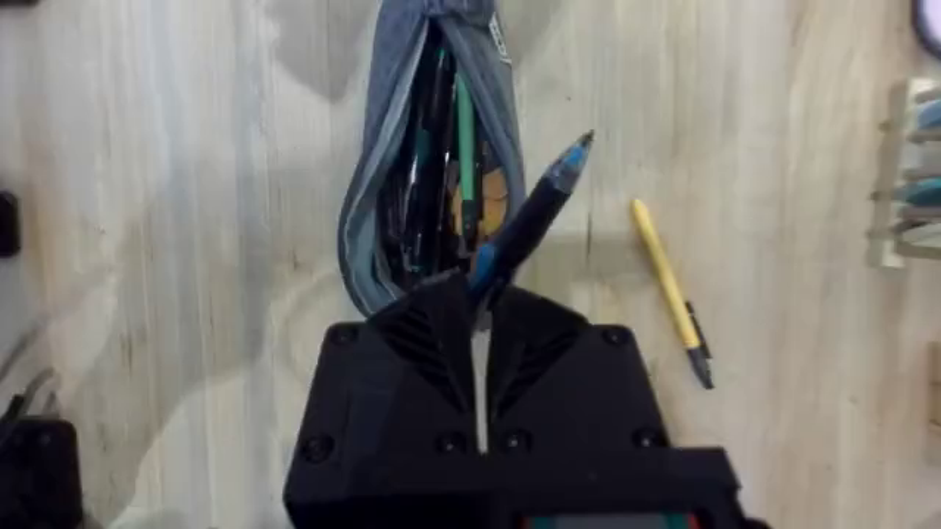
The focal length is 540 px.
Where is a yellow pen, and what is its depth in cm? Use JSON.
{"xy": [669, 288], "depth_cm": 37.4}
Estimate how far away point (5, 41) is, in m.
0.371
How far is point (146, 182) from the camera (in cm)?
38.0
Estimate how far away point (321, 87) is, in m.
0.373
